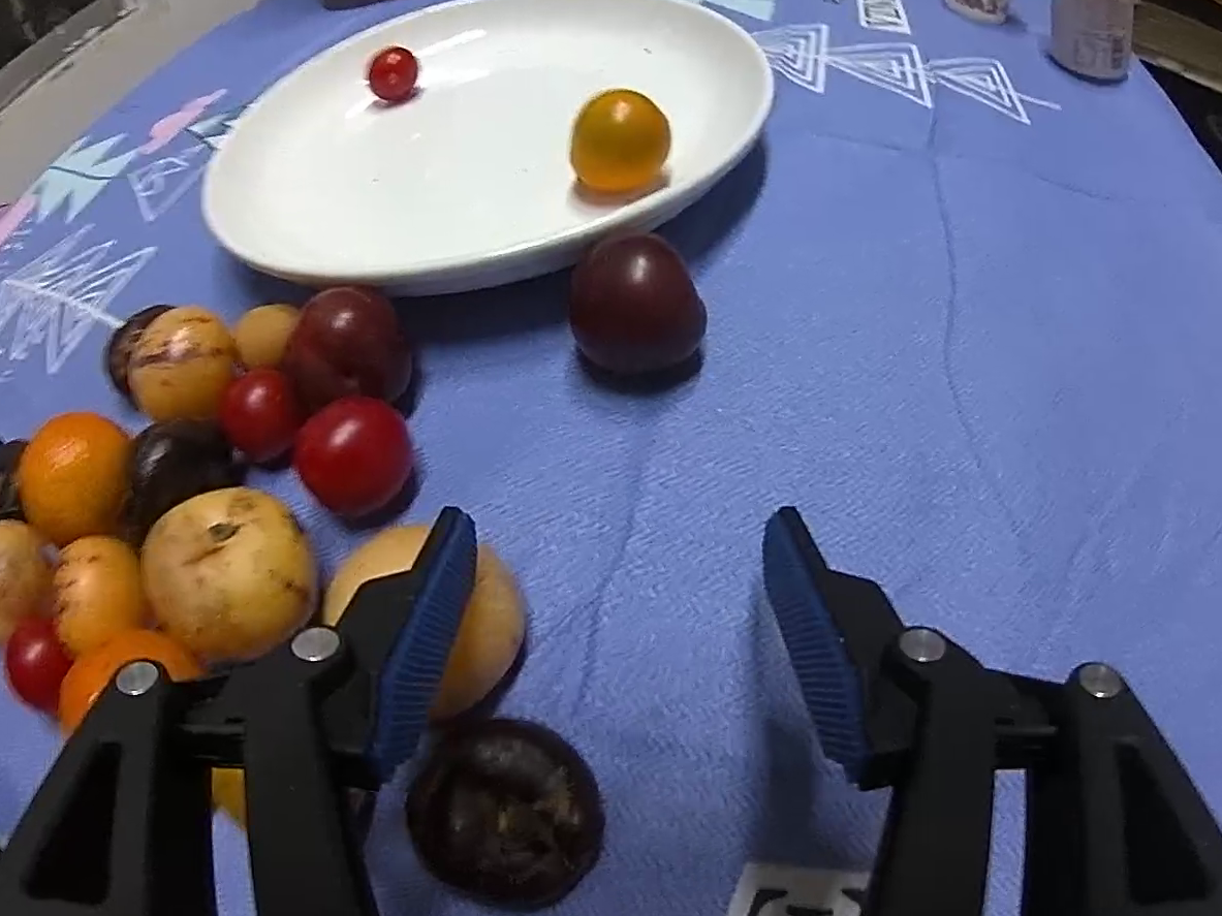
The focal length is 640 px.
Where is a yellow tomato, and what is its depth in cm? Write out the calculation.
Pixel: (620, 140)
Endpoints: (569, 147), (670, 147)
Size in the image = 670 − 569 = 101 px
Actual size ≈ 3.7 cm
Distance = focal length × actual size / size in the image = 640 × 3.7 / 101 = 23.4 cm
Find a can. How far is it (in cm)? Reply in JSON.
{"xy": [1090, 11], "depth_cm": 28.8}
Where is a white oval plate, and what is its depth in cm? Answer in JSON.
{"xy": [380, 202], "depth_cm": 25.1}
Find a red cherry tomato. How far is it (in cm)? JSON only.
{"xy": [393, 73], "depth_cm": 29.4}
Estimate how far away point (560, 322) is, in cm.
20.7
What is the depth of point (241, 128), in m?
0.26
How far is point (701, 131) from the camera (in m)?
0.26
